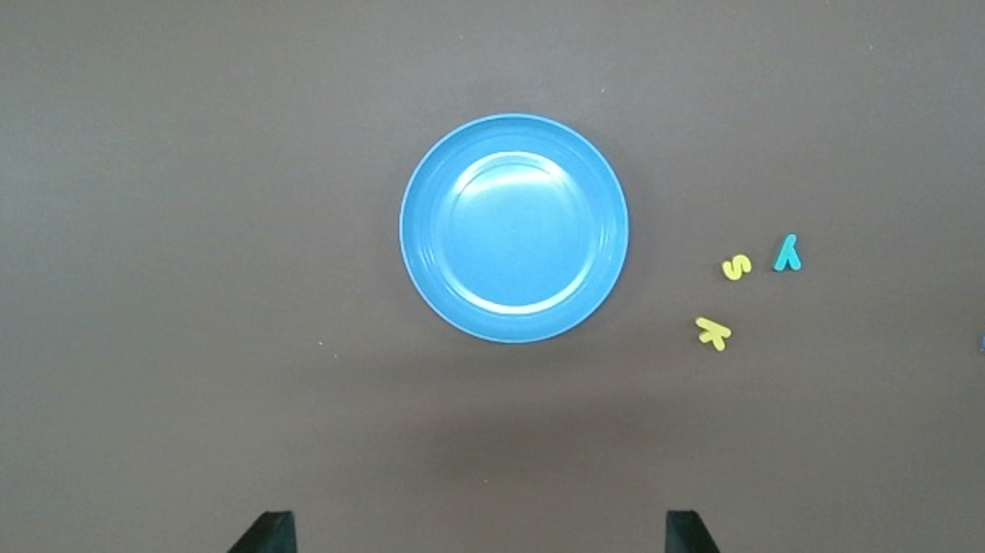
For the fingers to point straight at the blue plate seen at x=515, y=215, how much horizontal and vertical travel is needed? Measure in centimetres. Round it. -> 0 to the right and 9 up
how far forward along the approach axis is the blue plate seen at x=515, y=215 relative to the finger tips
Measure in centimetres. Round it. Just the number. -> 40
